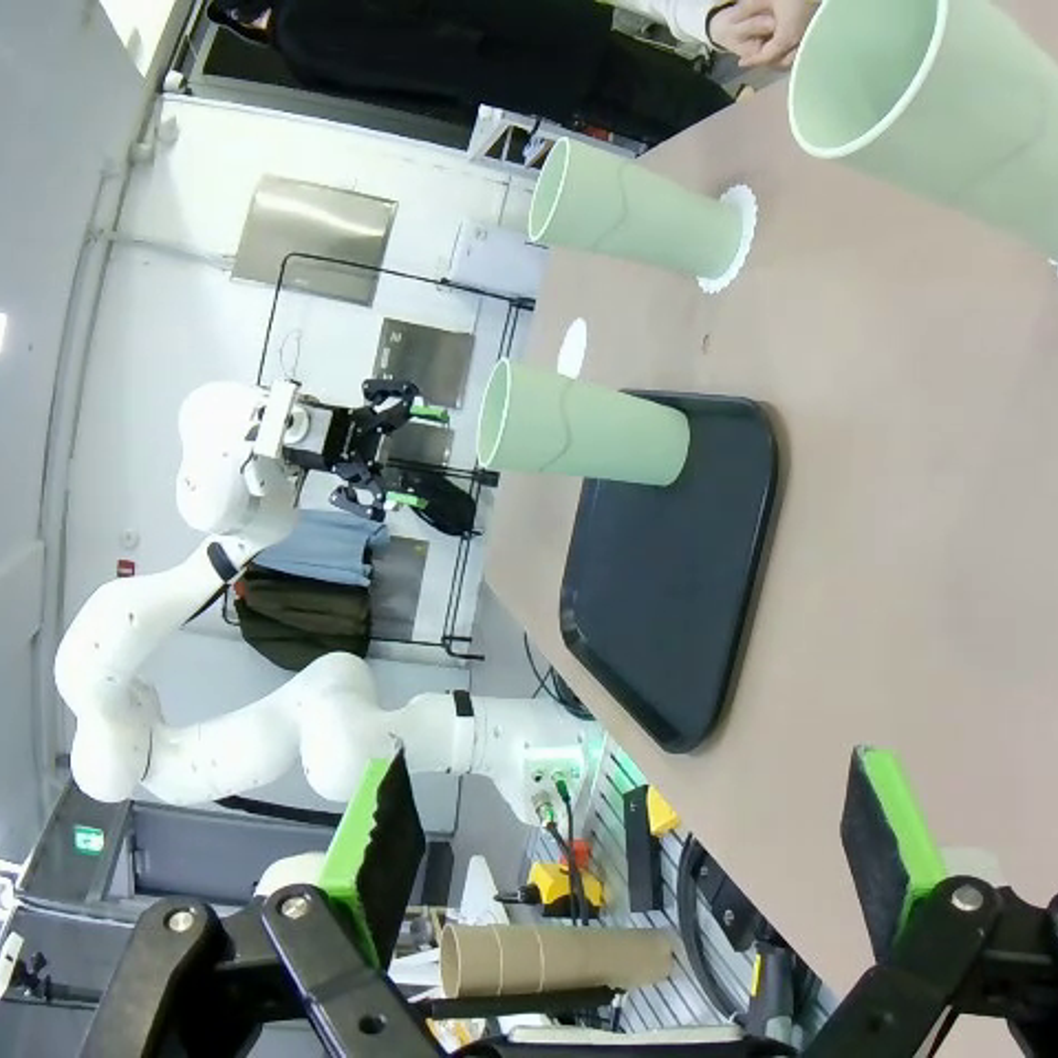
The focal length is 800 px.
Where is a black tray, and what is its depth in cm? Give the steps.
Location: (662, 560)
Edges: (630, 713), (701, 394)
Span in pixels = √((701 − 630)² + (713 − 394)²) = 327 px
Actual span ≈ 26.5 cm
Distance = focal length × actual span ÷ span in pixels = 800 × 26.5 ÷ 327 = 64.8 cm
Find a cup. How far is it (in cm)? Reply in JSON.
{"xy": [926, 93], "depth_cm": 19.8}
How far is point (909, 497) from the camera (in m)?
0.403
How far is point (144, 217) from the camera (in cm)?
350.1
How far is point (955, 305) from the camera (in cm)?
38.4
